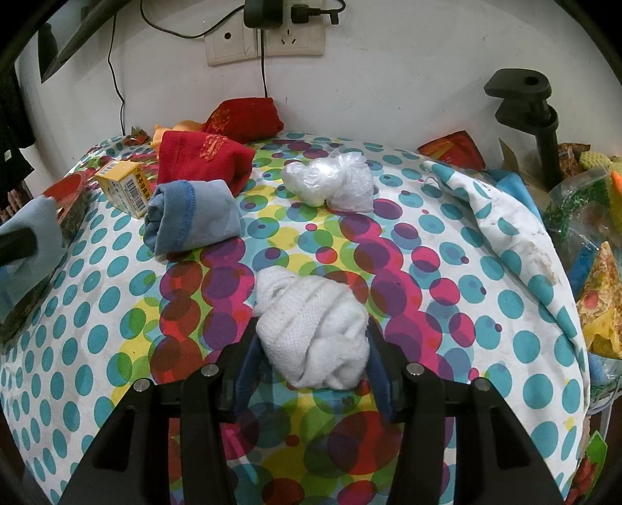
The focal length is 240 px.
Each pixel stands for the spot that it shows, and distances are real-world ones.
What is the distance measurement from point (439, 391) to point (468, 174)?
0.284 metres

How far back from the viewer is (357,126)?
273mm

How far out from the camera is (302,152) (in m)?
0.263

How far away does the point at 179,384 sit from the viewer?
0.233 feet

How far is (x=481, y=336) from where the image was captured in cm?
11.8

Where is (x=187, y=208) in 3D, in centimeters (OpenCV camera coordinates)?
(-7.7, -3.5, 13.5)

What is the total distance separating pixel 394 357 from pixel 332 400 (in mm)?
43

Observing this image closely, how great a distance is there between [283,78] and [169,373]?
1.105 ft

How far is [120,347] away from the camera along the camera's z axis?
11.6 cm

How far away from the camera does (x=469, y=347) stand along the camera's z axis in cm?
11.5

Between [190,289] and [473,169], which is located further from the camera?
[473,169]

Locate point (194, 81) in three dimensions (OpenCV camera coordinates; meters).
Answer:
(-0.181, -0.286, 0.262)

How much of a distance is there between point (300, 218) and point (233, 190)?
7.1 cm

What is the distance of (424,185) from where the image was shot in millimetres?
219

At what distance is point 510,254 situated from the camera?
0.137 metres

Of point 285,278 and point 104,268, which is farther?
point 104,268

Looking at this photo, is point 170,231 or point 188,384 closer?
point 188,384

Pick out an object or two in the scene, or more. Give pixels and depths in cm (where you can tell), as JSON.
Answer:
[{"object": "plastic bag", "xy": [331, 180], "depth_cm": 16.7}, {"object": "balled white sock", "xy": [311, 330], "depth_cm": 9.6}, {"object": "black clamp", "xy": [525, 105]}]
